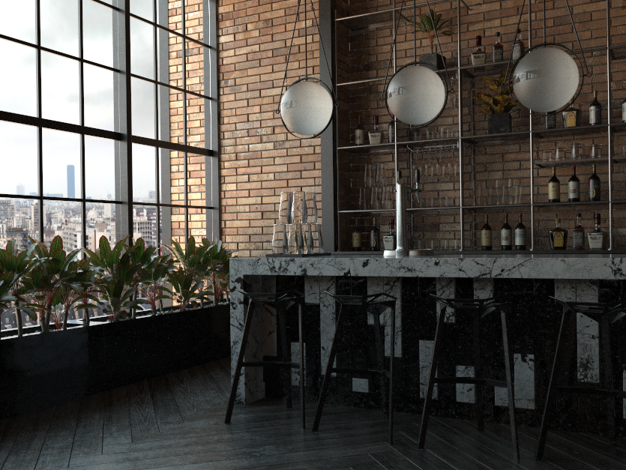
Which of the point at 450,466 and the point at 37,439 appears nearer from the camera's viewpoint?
the point at 450,466

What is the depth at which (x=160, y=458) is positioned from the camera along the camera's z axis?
3088mm

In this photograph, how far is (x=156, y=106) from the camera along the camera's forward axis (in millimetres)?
5855

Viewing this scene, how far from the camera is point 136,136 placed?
562 centimetres

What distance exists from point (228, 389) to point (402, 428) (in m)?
1.45

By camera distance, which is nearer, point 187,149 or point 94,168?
point 94,168

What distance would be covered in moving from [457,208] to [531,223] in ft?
2.13

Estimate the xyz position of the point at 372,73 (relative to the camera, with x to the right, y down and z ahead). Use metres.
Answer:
(0.55, -1.50, 6.20)

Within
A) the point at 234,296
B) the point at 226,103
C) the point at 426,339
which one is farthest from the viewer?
the point at 226,103

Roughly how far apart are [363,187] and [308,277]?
6.80 ft

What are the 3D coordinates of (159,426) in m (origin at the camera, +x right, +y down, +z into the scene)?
(-0.83, 1.04, 3.62)

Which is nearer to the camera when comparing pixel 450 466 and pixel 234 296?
pixel 450 466

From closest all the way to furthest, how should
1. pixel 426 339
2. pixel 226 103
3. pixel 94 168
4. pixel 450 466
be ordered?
pixel 450 466, pixel 426 339, pixel 94 168, pixel 226 103

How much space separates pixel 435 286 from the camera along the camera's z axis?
12.2ft

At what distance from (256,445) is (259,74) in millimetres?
4017

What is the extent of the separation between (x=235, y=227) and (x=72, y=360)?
250 centimetres

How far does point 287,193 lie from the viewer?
4.30m

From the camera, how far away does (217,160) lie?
6.52 meters

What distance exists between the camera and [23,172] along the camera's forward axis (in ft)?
15.3

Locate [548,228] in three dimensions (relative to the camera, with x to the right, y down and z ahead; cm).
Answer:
(194, -6, 545)

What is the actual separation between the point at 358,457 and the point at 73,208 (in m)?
3.09

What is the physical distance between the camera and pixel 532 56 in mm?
3468

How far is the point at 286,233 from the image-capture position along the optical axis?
4285mm
